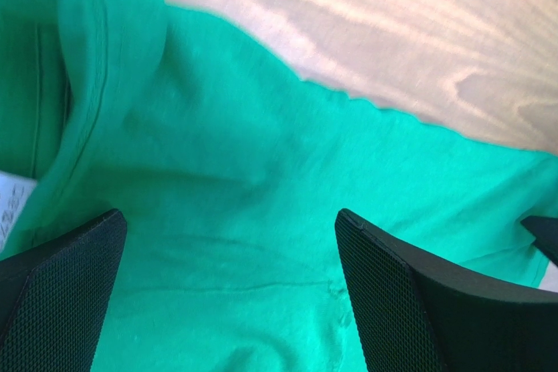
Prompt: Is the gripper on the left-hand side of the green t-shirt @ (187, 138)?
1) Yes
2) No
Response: 2

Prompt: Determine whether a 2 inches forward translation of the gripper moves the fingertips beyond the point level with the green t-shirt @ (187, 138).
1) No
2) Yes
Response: 2

